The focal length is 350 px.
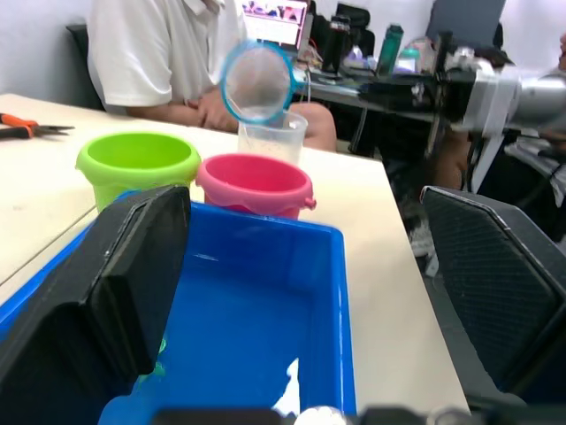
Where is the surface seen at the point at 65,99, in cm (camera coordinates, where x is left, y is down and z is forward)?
(52.1, -27.1, 83.3)

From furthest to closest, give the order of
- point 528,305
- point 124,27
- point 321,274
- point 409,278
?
point 124,27
point 409,278
point 321,274
point 528,305

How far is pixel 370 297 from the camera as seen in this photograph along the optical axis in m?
0.349

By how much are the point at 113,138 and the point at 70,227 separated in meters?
0.108

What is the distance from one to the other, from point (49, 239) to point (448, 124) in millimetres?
413

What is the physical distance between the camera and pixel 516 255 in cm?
6.2

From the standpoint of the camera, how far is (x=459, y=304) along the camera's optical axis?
8.1cm

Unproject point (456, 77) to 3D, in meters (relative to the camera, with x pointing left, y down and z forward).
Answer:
(-0.158, -0.119, 0.305)

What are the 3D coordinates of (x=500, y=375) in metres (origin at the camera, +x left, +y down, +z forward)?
(-0.044, 0.033, 0.068)

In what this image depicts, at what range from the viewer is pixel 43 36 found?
2.464 feet

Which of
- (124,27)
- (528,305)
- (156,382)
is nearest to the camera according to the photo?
(528,305)

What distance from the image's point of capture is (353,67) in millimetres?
1438

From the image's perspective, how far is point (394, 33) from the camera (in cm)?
123.4

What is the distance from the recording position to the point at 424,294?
1.205ft

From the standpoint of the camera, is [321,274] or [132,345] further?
[321,274]

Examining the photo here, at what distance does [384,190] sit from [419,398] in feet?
1.156

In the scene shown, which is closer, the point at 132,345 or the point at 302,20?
the point at 132,345

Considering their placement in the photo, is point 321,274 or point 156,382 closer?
point 156,382

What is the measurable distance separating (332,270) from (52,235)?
297mm

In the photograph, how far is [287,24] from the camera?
1.360m

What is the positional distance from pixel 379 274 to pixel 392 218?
0.126 meters

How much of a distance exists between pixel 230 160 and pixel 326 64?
3.772ft

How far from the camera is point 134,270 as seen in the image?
0.201 feet
